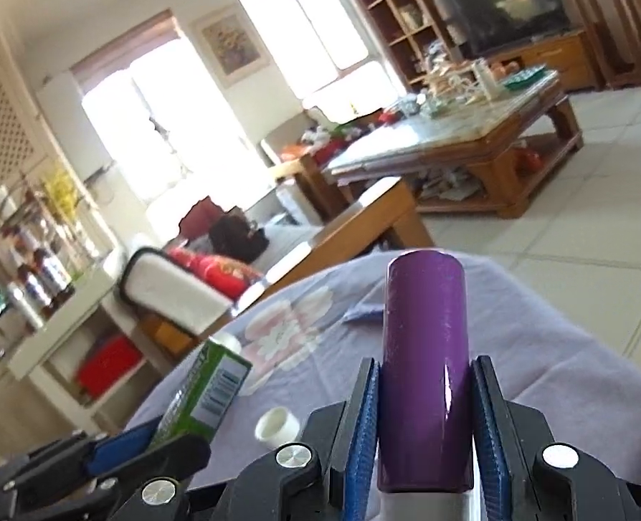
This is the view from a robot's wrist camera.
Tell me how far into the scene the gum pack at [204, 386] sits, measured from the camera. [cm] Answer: 19.5 centimeters
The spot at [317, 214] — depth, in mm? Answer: 3465 millimeters
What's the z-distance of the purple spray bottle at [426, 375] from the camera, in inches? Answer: 4.2 inches
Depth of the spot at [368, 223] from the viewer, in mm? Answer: 1296 millimeters
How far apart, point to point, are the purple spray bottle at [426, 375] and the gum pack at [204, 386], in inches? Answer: 4.8 inches
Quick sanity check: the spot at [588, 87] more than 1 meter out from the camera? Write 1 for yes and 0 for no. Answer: 1
